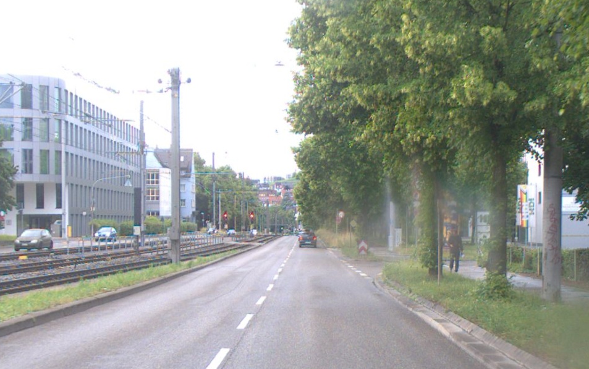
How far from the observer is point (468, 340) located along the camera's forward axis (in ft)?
46.6

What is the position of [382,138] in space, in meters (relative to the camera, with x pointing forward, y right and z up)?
(27.68, 2.45, 1.22)

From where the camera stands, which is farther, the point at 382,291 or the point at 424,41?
the point at 382,291

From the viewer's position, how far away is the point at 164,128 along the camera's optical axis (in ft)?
135

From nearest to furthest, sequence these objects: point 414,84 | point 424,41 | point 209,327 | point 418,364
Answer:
point 418,364 → point 209,327 → point 424,41 → point 414,84

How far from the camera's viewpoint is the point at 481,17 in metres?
19.0

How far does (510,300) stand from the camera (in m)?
17.6

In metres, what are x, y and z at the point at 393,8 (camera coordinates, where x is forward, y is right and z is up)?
(19.81, 1.96, 3.29)

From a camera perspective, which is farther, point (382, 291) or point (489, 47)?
point (382, 291)

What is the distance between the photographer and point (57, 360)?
1220 centimetres

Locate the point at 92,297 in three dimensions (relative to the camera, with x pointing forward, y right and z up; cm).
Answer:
(2156, -433, -231)

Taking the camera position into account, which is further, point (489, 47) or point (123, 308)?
point (123, 308)

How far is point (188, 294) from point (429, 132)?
770 cm

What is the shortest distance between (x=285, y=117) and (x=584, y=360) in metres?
20.1

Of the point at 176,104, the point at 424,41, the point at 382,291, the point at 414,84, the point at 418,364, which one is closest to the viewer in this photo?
the point at 418,364

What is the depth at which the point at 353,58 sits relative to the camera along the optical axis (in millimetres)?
20661

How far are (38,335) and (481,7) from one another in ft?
32.3

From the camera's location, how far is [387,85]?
64.5 feet

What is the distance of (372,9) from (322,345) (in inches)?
330

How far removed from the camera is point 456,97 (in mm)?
18322

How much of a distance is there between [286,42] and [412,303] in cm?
1236

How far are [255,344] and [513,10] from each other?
29.8 ft

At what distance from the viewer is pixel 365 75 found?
20.5 meters
